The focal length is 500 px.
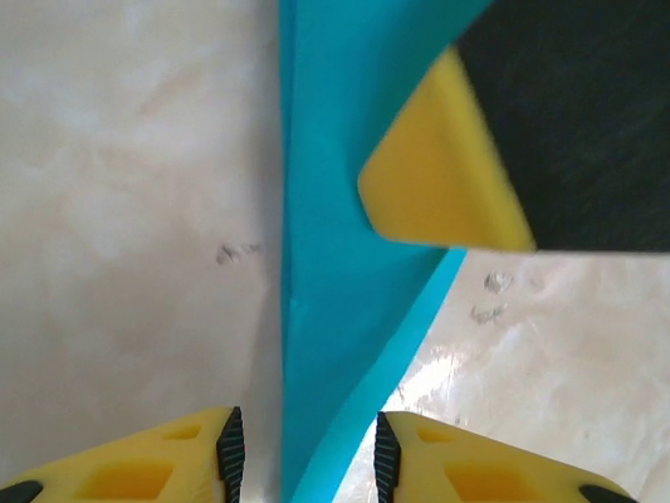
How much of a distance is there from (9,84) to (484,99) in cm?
11.2

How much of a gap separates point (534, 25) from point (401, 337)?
88 millimetres

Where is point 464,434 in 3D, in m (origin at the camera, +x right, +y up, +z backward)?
(0.021, -0.029, -0.081)

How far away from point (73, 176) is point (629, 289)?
17.8 cm

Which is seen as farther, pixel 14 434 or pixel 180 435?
pixel 14 434

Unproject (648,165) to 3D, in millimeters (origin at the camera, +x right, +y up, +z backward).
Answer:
(44, 12, -72)

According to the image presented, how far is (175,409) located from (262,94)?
87mm

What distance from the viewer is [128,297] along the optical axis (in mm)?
122

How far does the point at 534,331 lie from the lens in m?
0.160

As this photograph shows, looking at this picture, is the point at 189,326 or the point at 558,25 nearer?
the point at 558,25

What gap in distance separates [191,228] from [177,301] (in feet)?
0.063

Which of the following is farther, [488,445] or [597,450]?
[597,450]

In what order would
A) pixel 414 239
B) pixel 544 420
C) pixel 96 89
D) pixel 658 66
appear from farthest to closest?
1. pixel 544 420
2. pixel 96 89
3. pixel 414 239
4. pixel 658 66

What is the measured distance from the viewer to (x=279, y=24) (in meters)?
0.140

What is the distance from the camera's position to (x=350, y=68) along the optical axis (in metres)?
0.141

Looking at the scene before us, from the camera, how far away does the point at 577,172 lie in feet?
0.248

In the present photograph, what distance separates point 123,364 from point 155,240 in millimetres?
32

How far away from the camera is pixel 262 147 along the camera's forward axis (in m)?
0.136

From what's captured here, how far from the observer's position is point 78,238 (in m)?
0.119

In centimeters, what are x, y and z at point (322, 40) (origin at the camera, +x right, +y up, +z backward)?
(-0.4, 5.9, -13.9)

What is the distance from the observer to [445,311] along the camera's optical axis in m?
0.151

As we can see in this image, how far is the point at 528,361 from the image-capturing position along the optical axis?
15.9 cm

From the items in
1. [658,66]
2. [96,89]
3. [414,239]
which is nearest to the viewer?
[658,66]
